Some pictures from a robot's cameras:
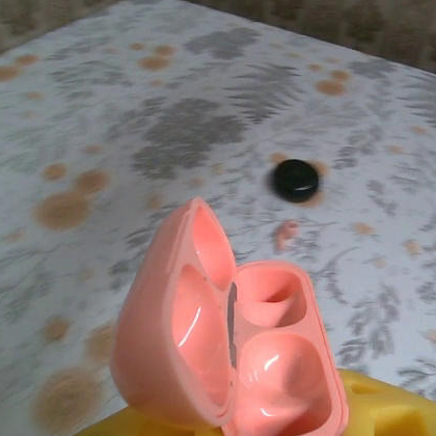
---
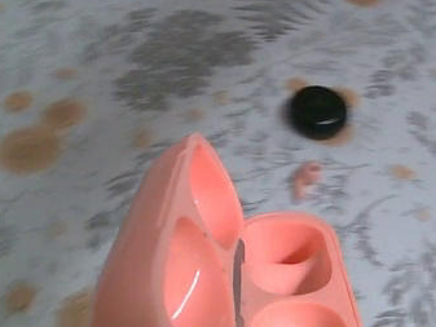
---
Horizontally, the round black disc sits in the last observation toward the right.
